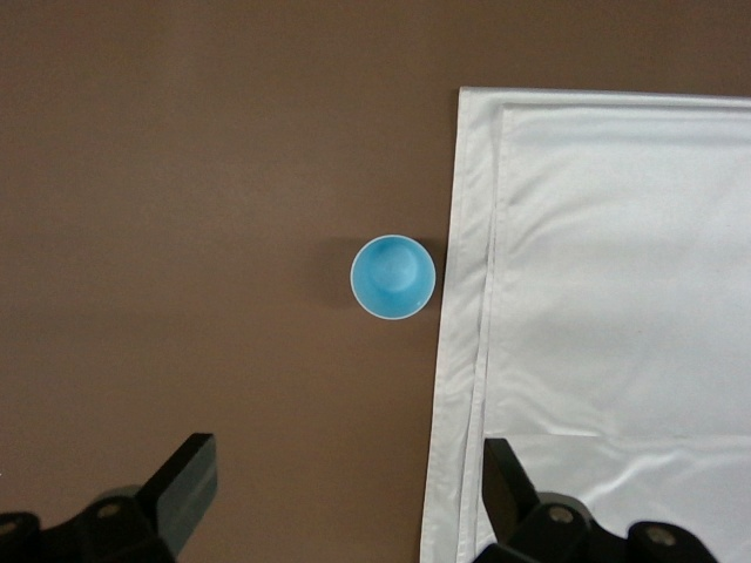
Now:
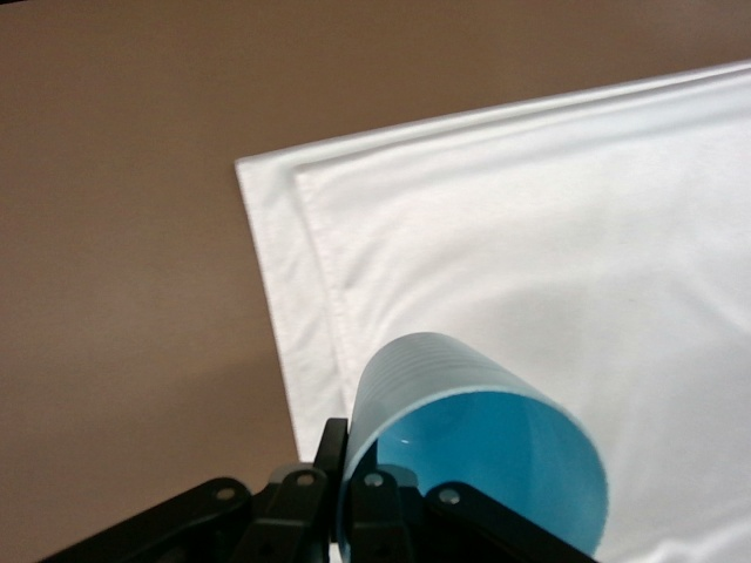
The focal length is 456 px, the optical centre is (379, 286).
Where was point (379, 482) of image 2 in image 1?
on the gripper
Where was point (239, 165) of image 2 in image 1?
[462, 92]
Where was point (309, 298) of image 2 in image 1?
[481, 204]
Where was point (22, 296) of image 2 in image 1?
[281, 148]
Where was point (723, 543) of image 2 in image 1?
[720, 462]
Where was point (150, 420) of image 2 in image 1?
[345, 260]
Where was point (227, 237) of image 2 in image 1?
[435, 143]
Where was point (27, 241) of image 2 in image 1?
[294, 108]
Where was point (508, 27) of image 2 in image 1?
[701, 30]
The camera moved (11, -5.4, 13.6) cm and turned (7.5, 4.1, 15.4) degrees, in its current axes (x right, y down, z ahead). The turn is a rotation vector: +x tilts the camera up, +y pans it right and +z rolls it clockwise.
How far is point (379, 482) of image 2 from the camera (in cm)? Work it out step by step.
In image 1: it moves with the camera, so can't triangulate
Depth ≈ 11.7 cm
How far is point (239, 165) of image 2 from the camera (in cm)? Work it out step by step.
In image 1: (462, 92)
Lens distortion: small
With the camera's turn undone = (462, 92) rotated by (-7.5, -4.1, -15.4) degrees = (382, 150)
Parallax in x = 382 - 239 = 143 px
Pixels from centre = 382 - 379 = 3 px
Depth = (focal length · move right - pixels from centre · move ahead) / parallax = (456 · 11 - 3 · 13.6) / 143 = (5016 - 40.8) / 143 = 4975.2 / 143 = 34.8 cm
